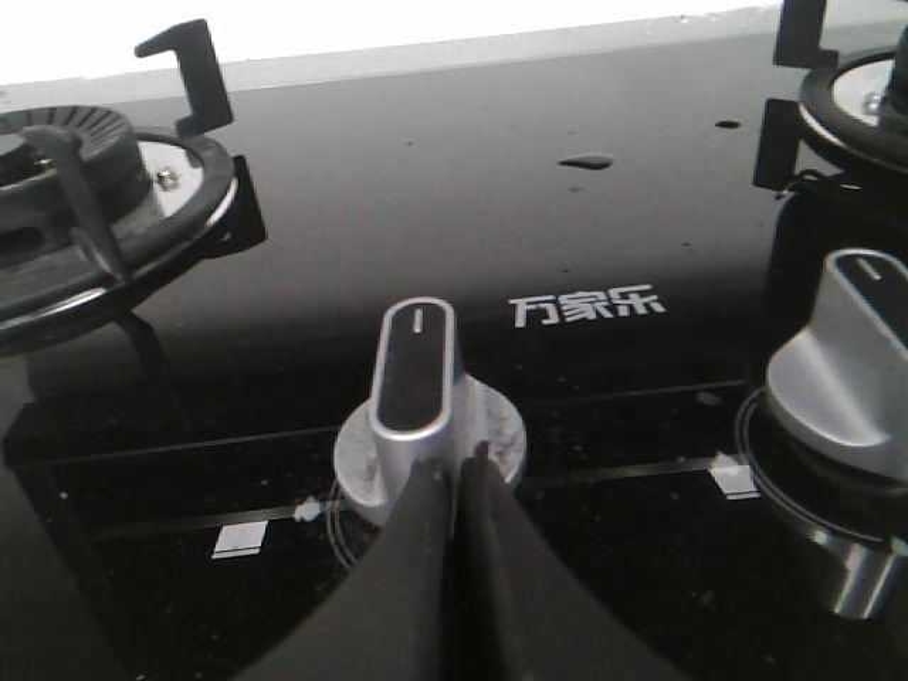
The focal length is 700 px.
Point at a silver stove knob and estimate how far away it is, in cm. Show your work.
Position in the image: (837, 382)
Opposite edges: (837, 251), (837, 460)
Span in pixels = 460 − 251 = 209 px
Physical span ≈ 4.8 cm
Depth = focal length × physical span / span in pixels = 700 × 4.8 / 209 = 16.1 cm
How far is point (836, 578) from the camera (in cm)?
14.0
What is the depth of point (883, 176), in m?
0.273
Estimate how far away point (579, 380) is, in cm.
19.4
